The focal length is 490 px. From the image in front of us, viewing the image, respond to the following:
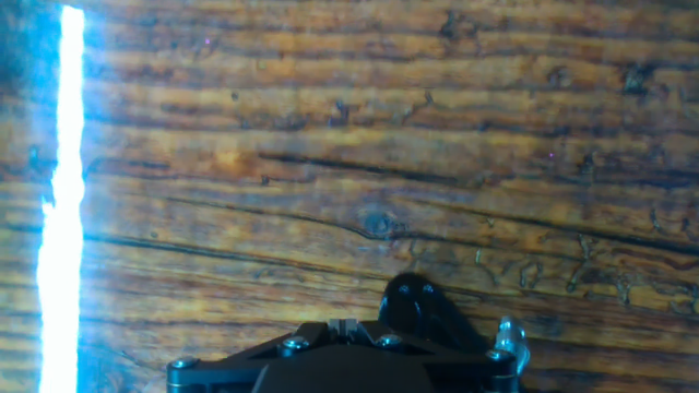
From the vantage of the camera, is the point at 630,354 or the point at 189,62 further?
the point at 630,354

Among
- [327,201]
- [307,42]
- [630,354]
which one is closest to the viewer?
[307,42]

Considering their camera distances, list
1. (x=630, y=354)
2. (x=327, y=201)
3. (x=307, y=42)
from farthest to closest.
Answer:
(x=630, y=354) > (x=327, y=201) > (x=307, y=42)

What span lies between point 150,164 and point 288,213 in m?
0.122

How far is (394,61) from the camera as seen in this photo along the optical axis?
39.4cm

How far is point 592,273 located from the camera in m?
0.429

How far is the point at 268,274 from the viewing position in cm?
43.2

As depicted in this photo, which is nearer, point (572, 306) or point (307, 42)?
point (307, 42)

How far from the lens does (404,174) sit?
0.412 m

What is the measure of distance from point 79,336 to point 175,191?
0.539 feet

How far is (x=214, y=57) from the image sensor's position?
39.4 cm

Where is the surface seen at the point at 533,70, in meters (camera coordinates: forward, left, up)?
(0.394, -0.144, 0.097)

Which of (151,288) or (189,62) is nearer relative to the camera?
(189,62)

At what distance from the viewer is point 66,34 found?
0.392 meters

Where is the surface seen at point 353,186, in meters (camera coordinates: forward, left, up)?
(0.415, -0.001, 0.005)

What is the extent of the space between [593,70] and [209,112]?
1.016 feet

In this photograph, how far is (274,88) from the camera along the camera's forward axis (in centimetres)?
39.9

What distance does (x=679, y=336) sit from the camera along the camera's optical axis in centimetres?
44.0

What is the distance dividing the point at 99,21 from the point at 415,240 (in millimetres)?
310

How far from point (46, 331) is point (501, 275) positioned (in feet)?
1.338

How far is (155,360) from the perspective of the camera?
17.71 inches

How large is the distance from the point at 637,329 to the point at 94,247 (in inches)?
18.91

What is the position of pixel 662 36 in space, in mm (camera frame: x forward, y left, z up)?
(387, -242, 122)
